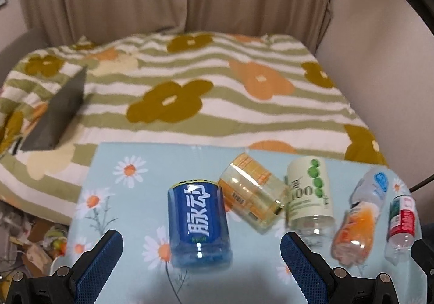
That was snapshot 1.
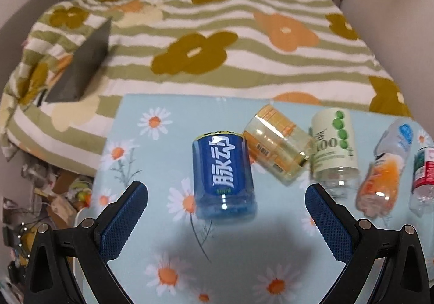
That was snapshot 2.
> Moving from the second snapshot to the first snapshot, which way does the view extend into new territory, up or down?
up
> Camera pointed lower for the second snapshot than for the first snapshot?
yes
